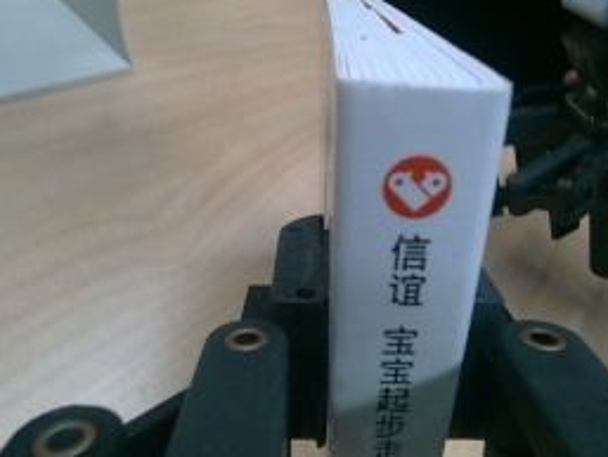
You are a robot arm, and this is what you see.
Work out which of the red logo @ (417, 188) and the surface at (166, 17) is closer to the camera. The red logo @ (417, 188)
Work out which of the surface at (270, 197) and the surface at (431, 228) is closer to the camera. The surface at (431, 228)
Work out which of the surface at (550, 264) and the surface at (242, 332) is closer to the camera. The surface at (242, 332)
